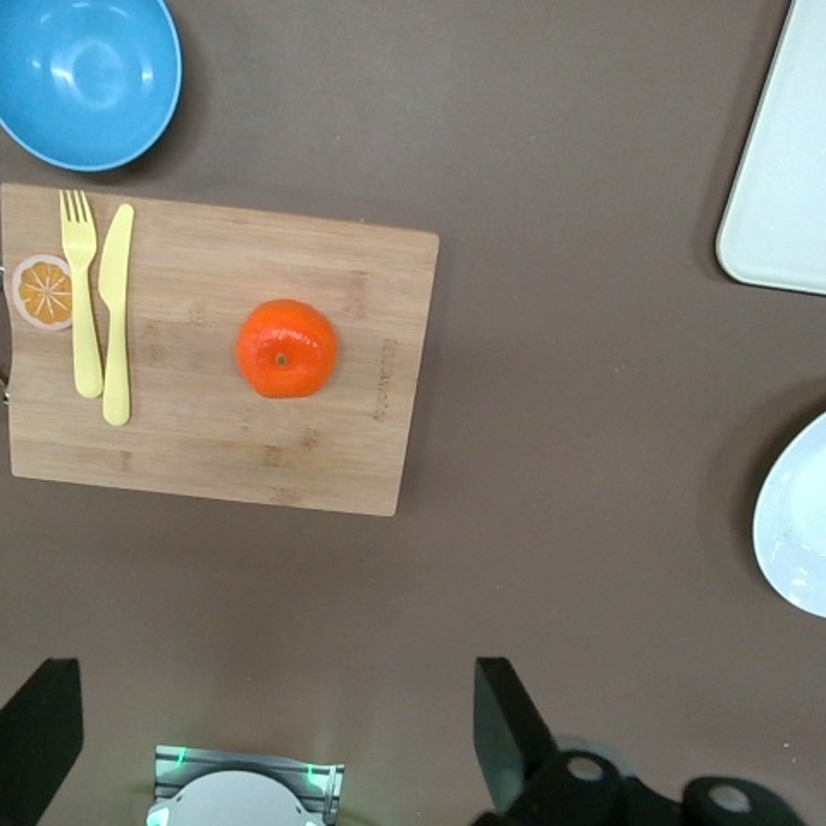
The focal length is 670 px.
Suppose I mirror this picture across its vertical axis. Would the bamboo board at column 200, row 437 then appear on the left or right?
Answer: right
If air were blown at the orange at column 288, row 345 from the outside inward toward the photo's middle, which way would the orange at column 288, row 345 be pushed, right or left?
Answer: right
